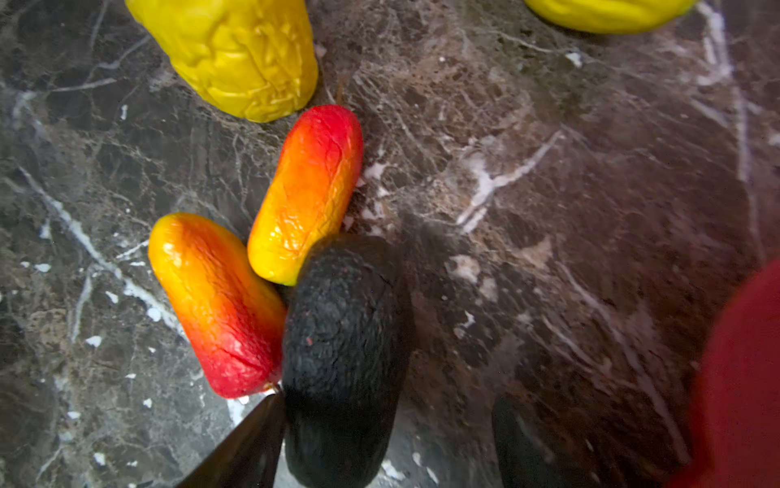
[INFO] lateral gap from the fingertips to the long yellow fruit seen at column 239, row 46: left by 0.06 metres
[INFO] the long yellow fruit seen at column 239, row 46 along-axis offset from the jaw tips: 0.07 metres
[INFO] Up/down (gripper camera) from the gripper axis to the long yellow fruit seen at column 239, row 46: up
